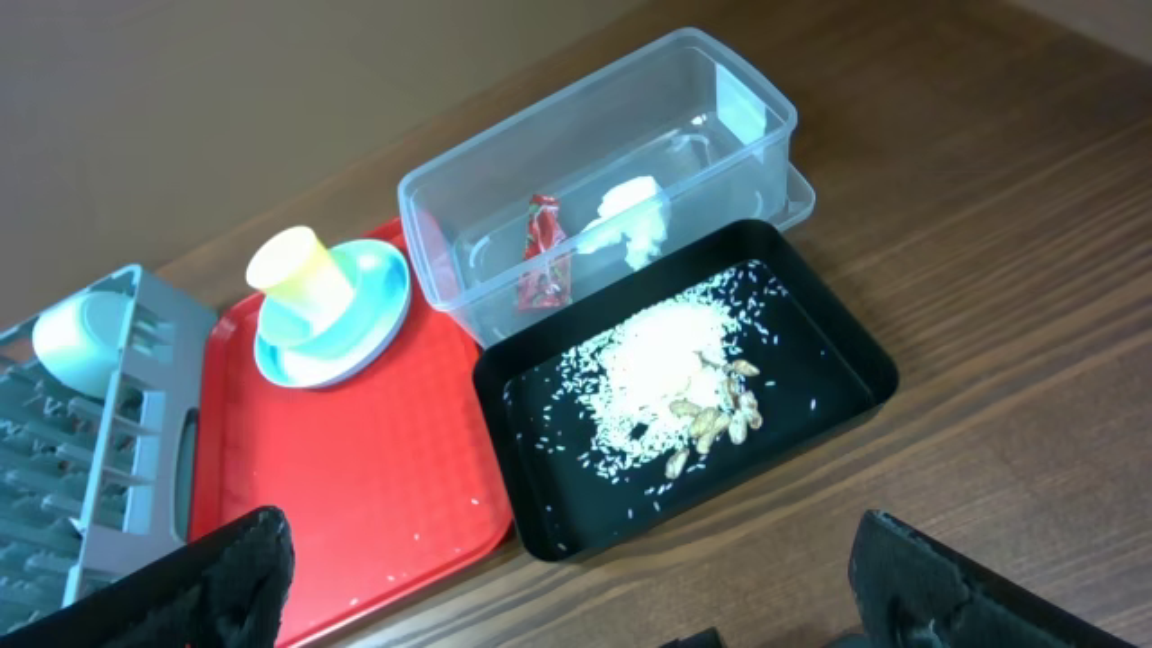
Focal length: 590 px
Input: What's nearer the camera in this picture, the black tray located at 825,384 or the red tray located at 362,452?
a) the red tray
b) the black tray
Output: b
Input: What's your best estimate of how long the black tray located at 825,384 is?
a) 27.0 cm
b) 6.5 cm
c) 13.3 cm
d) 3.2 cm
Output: a
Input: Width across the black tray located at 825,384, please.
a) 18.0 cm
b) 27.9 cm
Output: a
